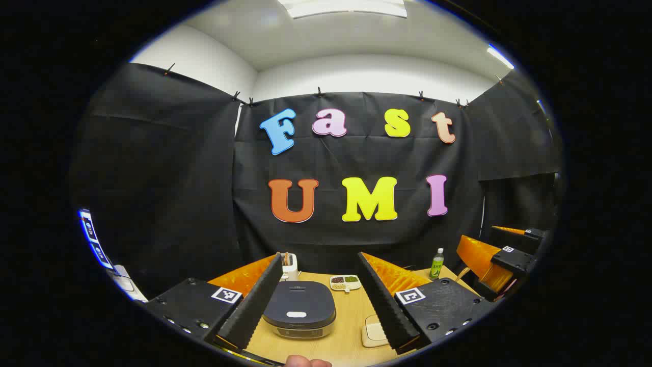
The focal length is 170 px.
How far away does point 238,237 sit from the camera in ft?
3.06

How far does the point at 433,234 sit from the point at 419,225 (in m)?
0.14

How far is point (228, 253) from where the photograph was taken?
82.5 centimetres

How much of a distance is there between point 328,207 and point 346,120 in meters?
0.64

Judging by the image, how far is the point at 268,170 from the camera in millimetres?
979

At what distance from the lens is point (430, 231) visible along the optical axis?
2.721 feet

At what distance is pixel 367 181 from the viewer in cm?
92.7

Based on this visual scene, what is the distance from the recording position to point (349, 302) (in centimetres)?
50.5

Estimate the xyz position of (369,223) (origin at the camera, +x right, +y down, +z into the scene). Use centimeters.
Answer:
(25.6, 24.1, 89.0)

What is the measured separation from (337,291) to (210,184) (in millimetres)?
941

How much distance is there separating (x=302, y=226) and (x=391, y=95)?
3.920 feet

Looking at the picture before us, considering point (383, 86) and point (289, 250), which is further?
point (383, 86)

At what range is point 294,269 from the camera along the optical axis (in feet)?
1.97

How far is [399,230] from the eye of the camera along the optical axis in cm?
85.8

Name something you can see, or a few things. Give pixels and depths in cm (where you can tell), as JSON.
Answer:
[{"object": "white chopstick holder", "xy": [289, 266], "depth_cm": 61.4}, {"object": "dark rice cooker", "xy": [299, 309]}]

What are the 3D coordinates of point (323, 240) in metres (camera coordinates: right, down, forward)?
(-0.005, 0.356, 0.893)

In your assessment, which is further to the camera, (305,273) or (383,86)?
(383,86)
